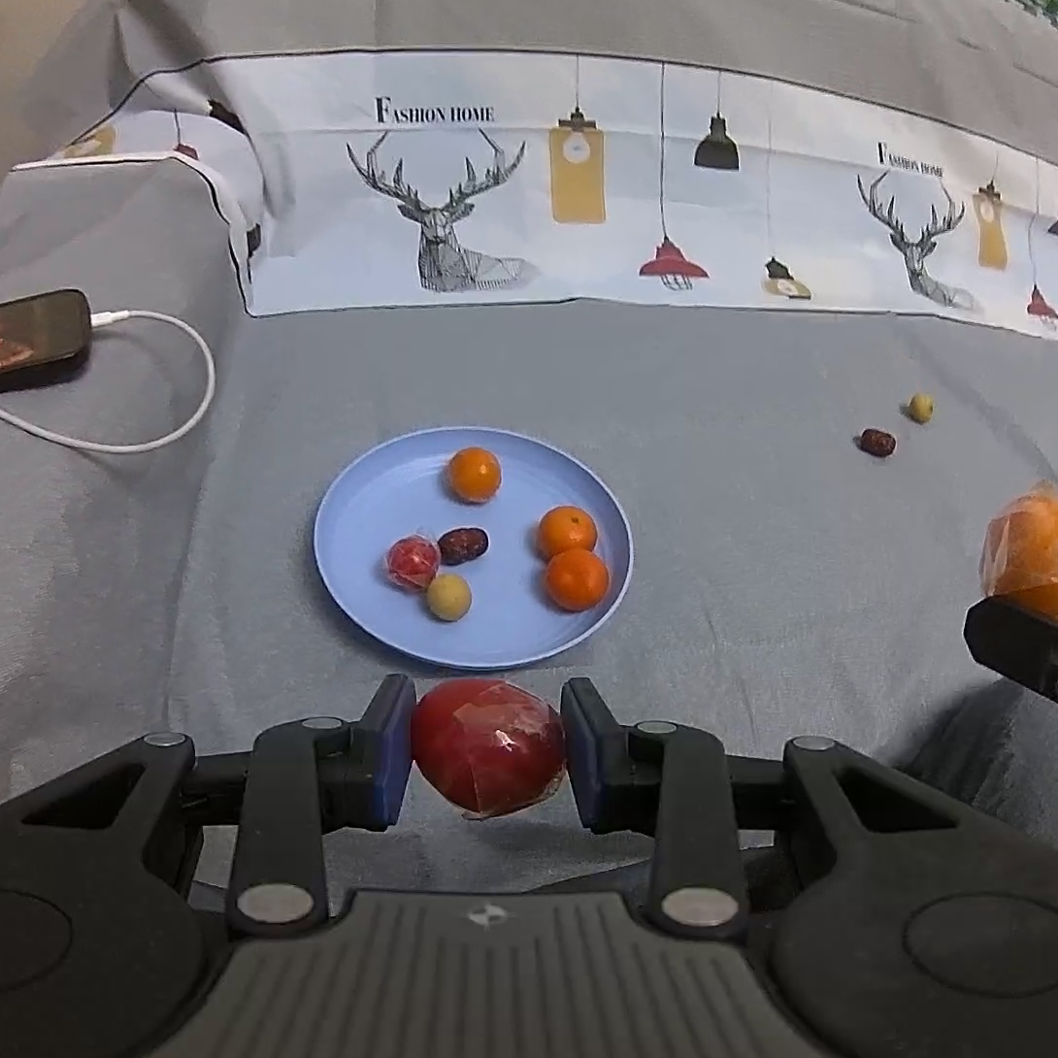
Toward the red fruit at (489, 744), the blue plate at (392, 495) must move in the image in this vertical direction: down.
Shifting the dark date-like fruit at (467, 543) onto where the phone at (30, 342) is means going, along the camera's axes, 232 millimeters left, 110 millimeters up and 129 millimeters back.
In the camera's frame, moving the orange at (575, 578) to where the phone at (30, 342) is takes 297 millimeters left, 130 millimeters up and 109 millimeters back.
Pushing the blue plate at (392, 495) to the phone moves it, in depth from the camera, closer
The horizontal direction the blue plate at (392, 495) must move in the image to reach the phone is left.
